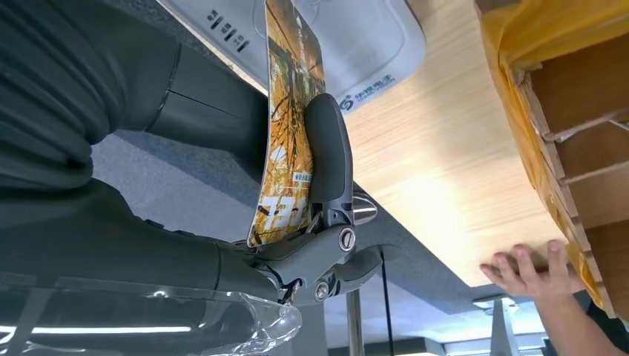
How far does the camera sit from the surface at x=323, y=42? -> approximately 16.2 cm
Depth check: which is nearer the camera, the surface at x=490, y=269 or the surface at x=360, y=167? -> the surface at x=360, y=167
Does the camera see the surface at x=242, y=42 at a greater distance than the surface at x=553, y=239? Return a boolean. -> false
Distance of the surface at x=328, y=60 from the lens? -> approximately 17.0 cm
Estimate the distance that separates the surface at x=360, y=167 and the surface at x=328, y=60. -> approximately 13.3 cm
